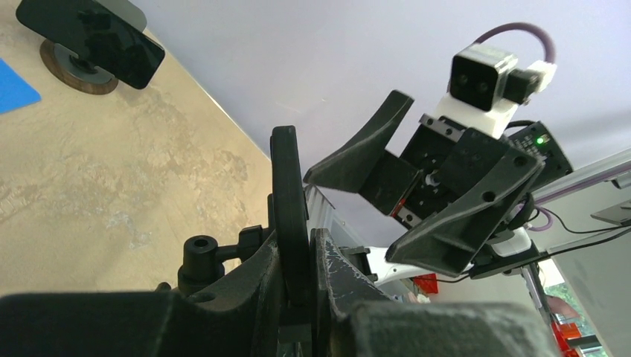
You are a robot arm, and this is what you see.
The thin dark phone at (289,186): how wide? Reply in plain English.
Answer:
Around 12mm across.
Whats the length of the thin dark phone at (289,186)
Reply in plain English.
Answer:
I'd guess 83mm.
